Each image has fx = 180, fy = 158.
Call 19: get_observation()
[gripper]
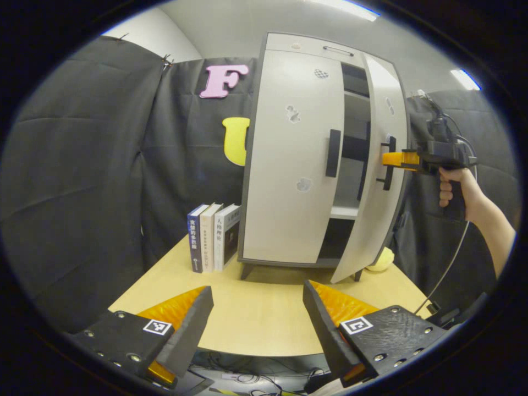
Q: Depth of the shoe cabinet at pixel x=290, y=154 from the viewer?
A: The distance between the lens and the shoe cabinet at pixel x=290, y=154 is 0.502 meters.
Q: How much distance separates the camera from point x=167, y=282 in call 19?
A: Looking through the camera, point x=167, y=282 in call 19 is about 0.539 meters away.
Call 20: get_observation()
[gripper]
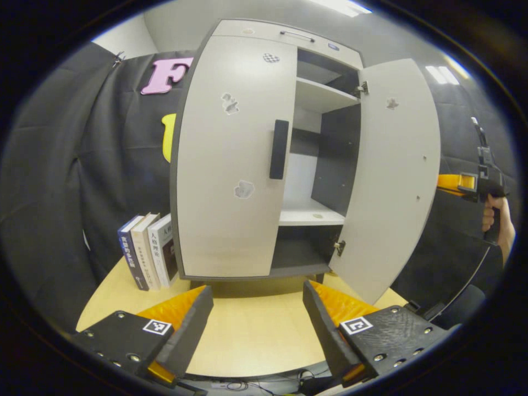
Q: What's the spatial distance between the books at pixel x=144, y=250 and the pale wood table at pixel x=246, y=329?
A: The distance from the books at pixel x=144, y=250 to the pale wood table at pixel x=246, y=329 is 0.442 meters.
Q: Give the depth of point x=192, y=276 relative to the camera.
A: From the viewpoint of this photo, point x=192, y=276 is 0.485 meters away.
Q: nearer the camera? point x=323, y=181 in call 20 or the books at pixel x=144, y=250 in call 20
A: Out of point x=323, y=181 in call 20 and the books at pixel x=144, y=250 in call 20, closest to the camera is the books at pixel x=144, y=250 in call 20.
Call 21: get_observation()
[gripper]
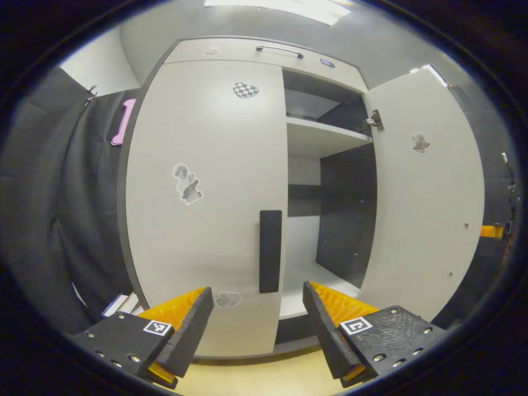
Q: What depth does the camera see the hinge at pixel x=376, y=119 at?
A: The range from the camera to the hinge at pixel x=376, y=119 is 0.319 meters.
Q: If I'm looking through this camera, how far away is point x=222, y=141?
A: Point x=222, y=141 appears at a camera distance of 0.262 meters.
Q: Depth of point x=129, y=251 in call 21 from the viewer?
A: Point x=129, y=251 in call 21 sits 0.218 meters from the camera.
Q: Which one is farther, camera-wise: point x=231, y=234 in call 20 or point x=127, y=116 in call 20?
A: Of the two, point x=231, y=234 in call 20 and point x=127, y=116 in call 20, the farther is point x=127, y=116 in call 20.
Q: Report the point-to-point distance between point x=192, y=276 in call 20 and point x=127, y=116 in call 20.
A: Measured in 3D, the distance from point x=192, y=276 in call 20 to point x=127, y=116 in call 20 is 0.917 meters.
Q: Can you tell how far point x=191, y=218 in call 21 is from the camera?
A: Point x=191, y=218 in call 21 is at a depth of 0.252 meters.
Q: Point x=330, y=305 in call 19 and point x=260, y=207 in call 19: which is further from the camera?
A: Of point x=330, y=305 in call 19 and point x=260, y=207 in call 19, the more remote from the camera is point x=260, y=207 in call 19.
